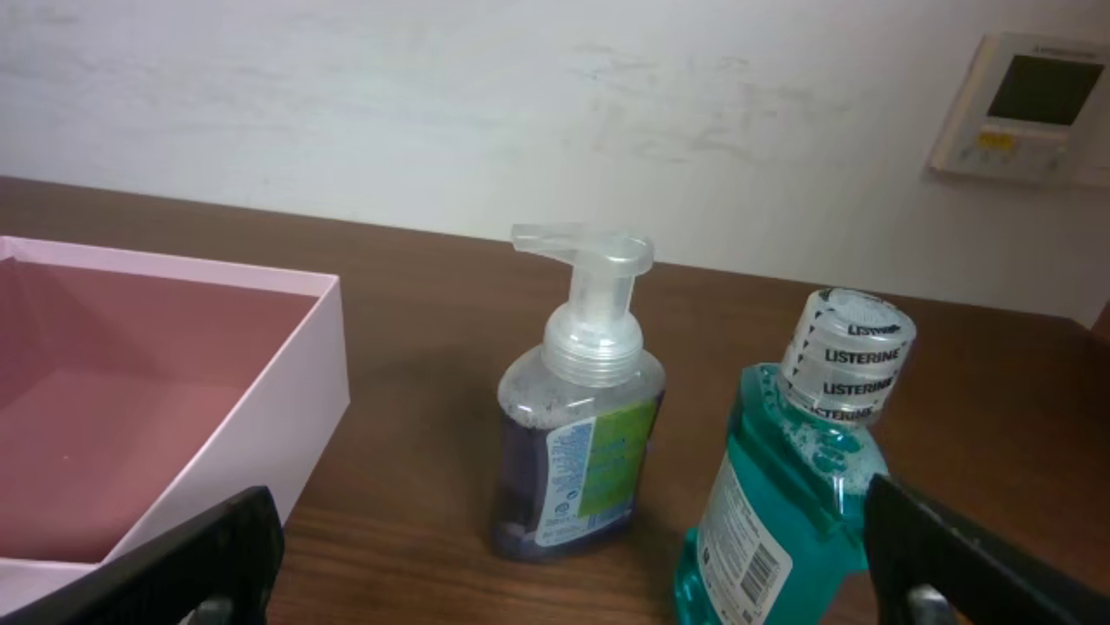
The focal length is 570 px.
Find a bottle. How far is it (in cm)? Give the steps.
Position in the image: (580, 389)
Edges: (498, 390), (661, 396)
Apparent span = √((661 - 498)² + (396 - 390)²) = 163 px
Physical span ≈ 7.3 cm
Distance = focal length · physical span / apparent span = 570 · 7.3 / 163 = 25.5 cm
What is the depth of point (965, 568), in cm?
6.6
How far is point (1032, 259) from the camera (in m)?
0.601
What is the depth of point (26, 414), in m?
0.325
